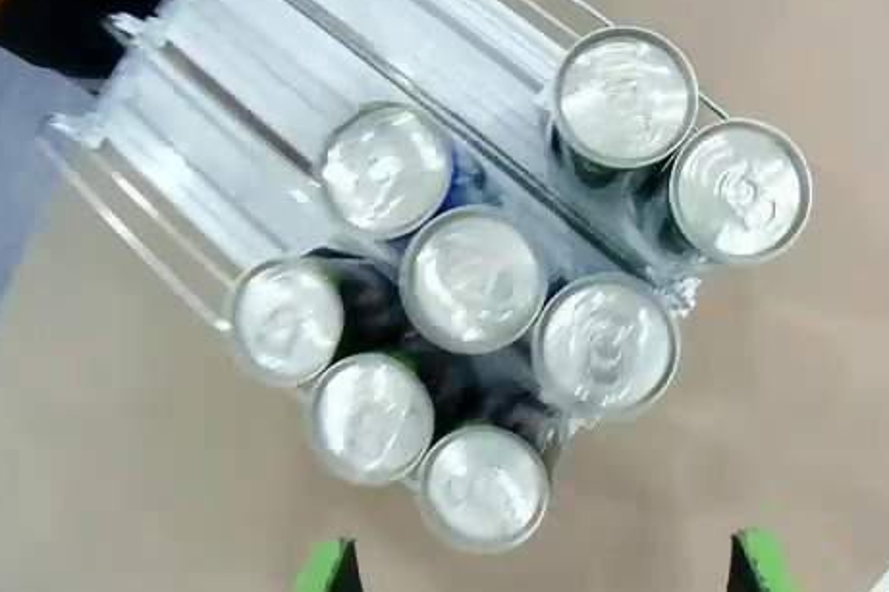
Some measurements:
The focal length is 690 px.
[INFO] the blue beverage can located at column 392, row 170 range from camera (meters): 0.24
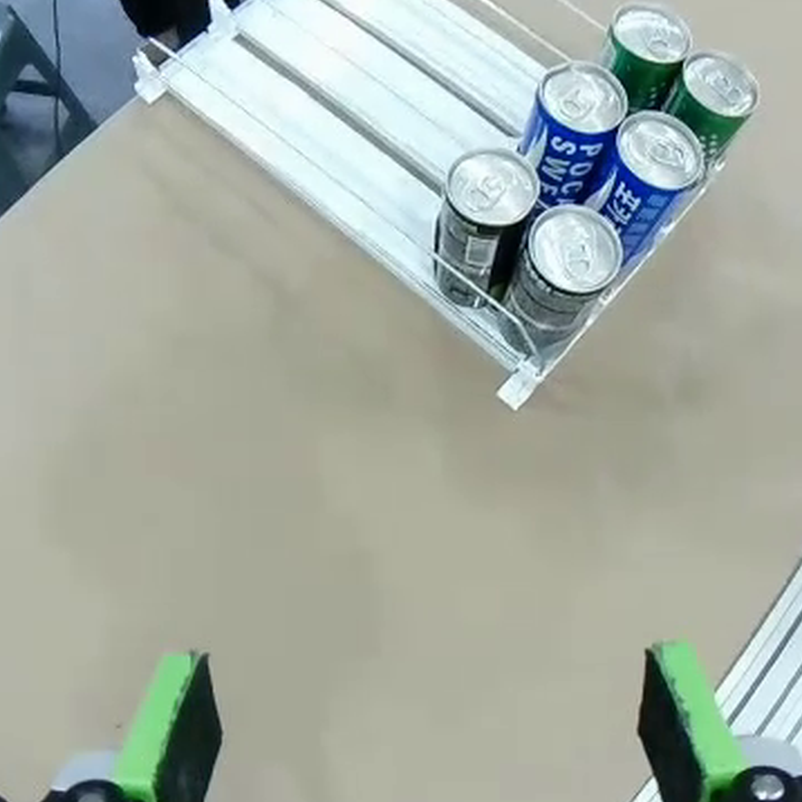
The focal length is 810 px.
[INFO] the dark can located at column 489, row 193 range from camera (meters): 0.43
